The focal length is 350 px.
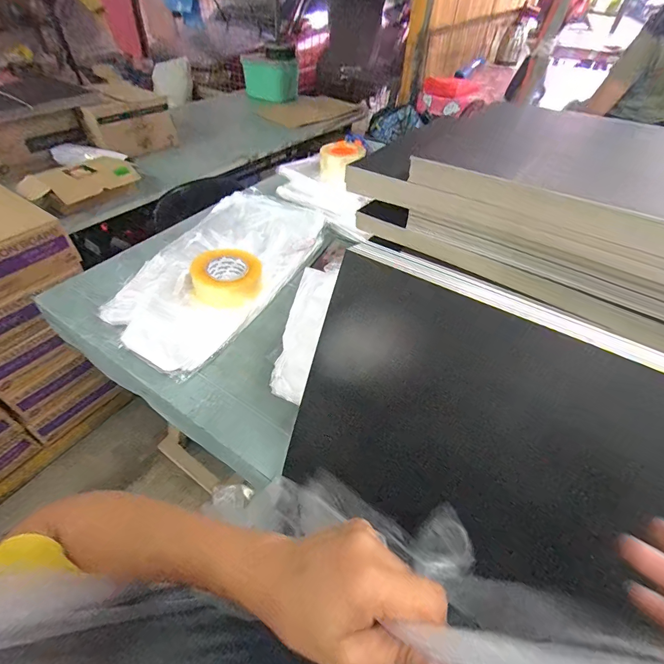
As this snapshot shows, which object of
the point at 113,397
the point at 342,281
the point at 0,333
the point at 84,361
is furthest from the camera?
the point at 113,397

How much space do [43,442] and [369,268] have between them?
1.594 metres

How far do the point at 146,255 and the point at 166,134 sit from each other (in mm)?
1320

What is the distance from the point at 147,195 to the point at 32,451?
1.059 metres

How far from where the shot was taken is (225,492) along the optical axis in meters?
0.469

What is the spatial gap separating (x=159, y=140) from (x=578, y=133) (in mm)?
1799

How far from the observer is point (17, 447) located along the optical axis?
1.257 metres

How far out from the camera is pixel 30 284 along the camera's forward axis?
1.105 m

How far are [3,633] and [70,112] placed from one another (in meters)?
2.108

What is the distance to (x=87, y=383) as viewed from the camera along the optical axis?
1335 mm

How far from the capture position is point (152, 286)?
68.0 centimetres

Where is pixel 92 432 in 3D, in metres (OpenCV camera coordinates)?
(-1.040, 0.436, 1.492)

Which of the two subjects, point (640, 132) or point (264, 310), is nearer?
point (264, 310)

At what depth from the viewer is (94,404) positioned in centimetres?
139.2

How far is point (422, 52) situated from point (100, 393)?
2421 mm

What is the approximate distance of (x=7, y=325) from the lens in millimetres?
1082

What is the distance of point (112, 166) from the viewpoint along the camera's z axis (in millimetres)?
1302

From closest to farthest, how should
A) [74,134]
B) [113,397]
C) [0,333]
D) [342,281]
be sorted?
1. [342,281]
2. [0,333]
3. [113,397]
4. [74,134]

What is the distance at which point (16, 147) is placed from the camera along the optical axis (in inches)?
60.00

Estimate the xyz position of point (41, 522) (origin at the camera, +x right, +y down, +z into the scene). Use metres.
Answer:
(-0.247, 0.162, 0.289)

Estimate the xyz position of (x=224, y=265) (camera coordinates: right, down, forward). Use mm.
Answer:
(-223, -135, 719)

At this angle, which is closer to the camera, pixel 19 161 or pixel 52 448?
pixel 52 448

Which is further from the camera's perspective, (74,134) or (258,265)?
(74,134)
